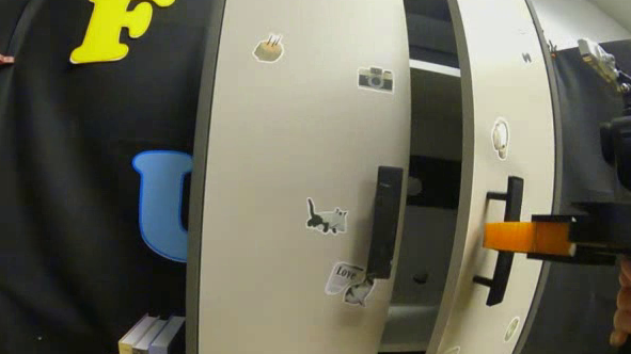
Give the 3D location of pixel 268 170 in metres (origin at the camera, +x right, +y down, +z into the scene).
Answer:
(-0.058, -0.010, 0.419)

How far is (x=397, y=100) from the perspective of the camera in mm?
437

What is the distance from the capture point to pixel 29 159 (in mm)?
706

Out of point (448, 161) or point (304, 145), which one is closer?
point (304, 145)

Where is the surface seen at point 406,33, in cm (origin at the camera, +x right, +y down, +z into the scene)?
(13.8, -23.5, 44.4)

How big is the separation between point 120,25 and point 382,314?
1.000 metres

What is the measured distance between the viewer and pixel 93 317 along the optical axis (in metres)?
0.728

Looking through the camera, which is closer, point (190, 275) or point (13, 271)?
point (190, 275)

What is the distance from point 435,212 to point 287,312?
0.481 m

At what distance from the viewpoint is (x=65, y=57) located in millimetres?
736

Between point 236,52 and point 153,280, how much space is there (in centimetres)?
67.6

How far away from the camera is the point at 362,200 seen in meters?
0.427

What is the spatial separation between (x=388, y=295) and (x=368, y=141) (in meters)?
0.231

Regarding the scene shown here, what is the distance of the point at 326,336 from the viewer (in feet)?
1.380

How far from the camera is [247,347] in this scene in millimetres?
411

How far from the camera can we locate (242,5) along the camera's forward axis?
42.7 cm

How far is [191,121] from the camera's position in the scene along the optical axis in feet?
2.601

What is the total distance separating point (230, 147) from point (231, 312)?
0.249 metres

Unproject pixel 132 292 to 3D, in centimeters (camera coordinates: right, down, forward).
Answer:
(-47.3, 34.0, 75.2)

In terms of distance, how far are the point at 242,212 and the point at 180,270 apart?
0.485 metres
